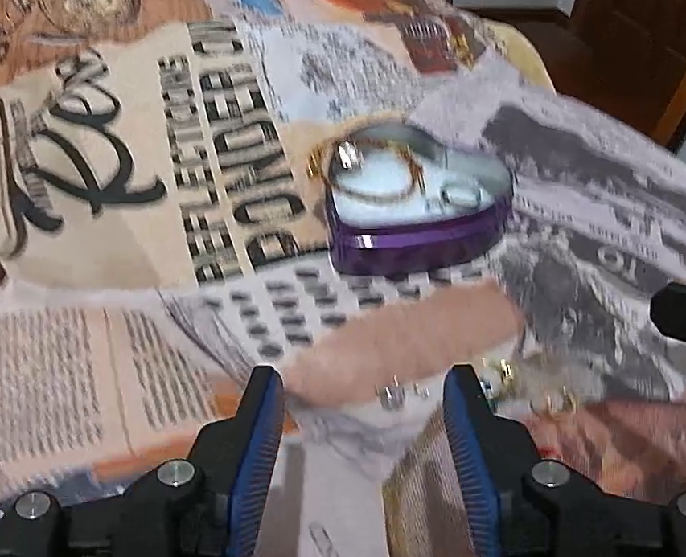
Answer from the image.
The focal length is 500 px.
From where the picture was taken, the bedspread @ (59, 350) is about seventeen centimetres away.
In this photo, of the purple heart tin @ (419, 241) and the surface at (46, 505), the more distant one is the purple heart tin @ (419, 241).
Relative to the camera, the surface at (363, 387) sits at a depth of twenty centimetres.
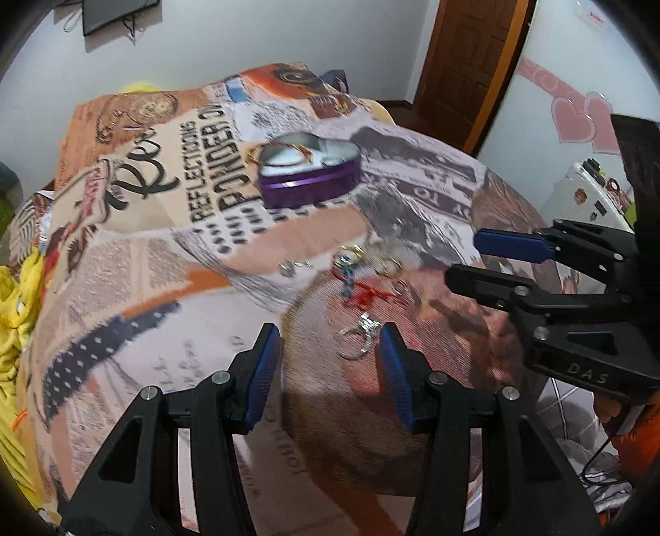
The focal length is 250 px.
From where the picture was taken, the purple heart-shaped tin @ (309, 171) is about nineteen centimetres away.
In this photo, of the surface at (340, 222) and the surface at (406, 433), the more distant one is the surface at (340, 222).
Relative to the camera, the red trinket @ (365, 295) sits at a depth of seventeen centimetres.
